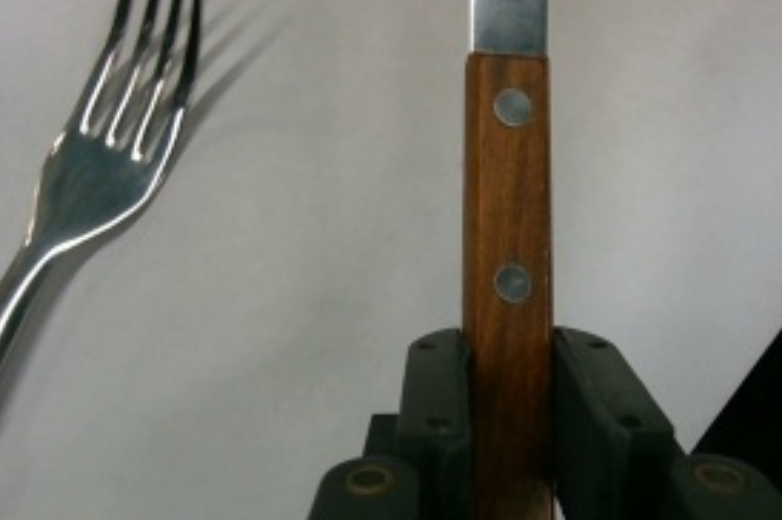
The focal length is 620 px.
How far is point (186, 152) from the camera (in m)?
0.14
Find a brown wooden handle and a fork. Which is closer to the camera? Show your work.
Brown wooden handle: at (509, 287), depth ≈ 8.7 cm
Fork: at (109, 158), depth ≈ 14.0 cm
Compare the depths: 8.7 < 14.0
Closer to the camera: brown wooden handle
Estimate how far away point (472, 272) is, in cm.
8.7
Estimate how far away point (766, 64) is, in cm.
16.7
